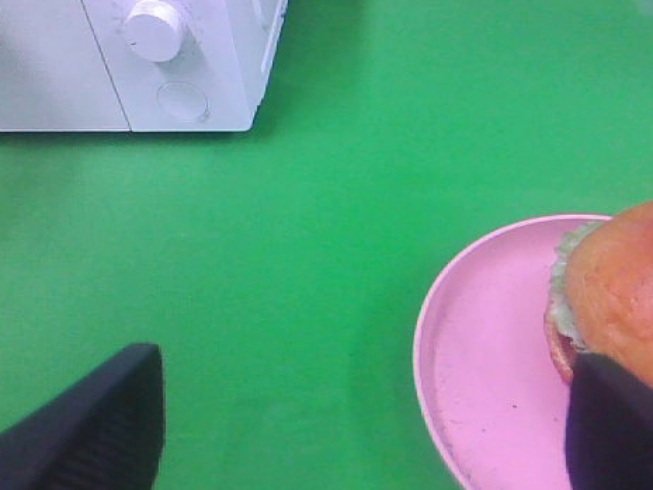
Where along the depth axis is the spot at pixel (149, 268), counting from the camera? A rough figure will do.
Maybe 0.47 metres.
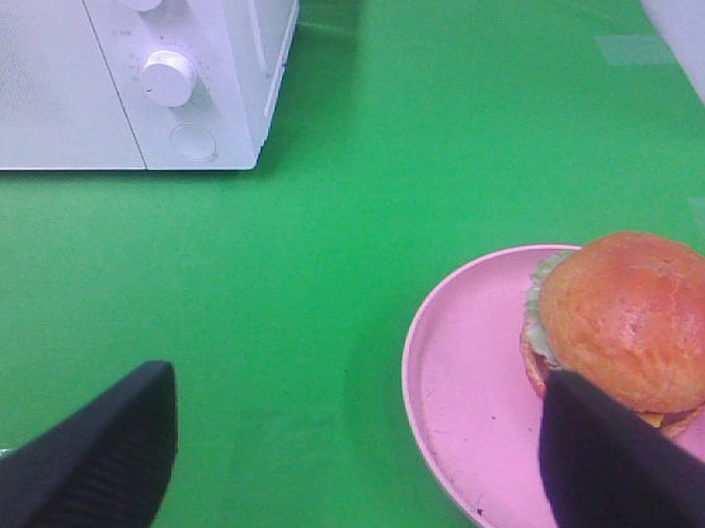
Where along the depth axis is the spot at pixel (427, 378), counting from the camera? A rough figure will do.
Maybe 0.40 metres.
